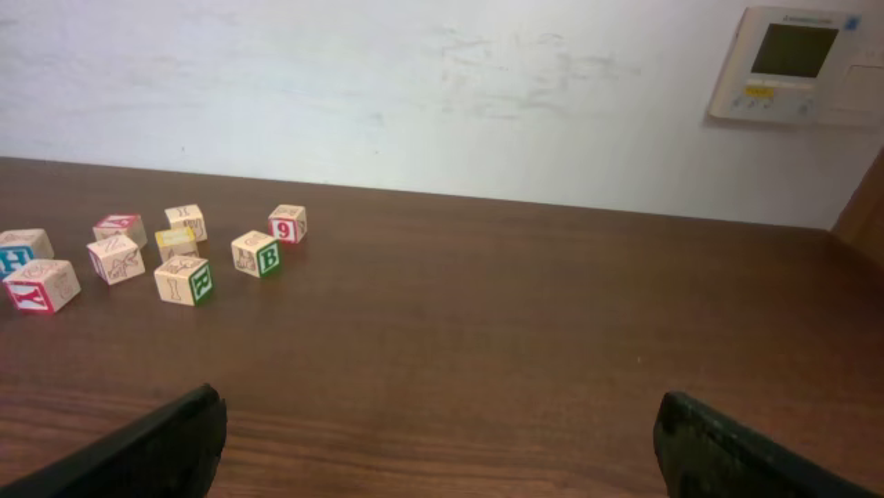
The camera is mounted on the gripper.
Prompt: tcp to the block located at 42,284 along the approach axis, how far
Measure in metres.
Response: 0.224 m

Prompt: Which way is the block located at 42,284 from the gripper, left or right?
Response: left

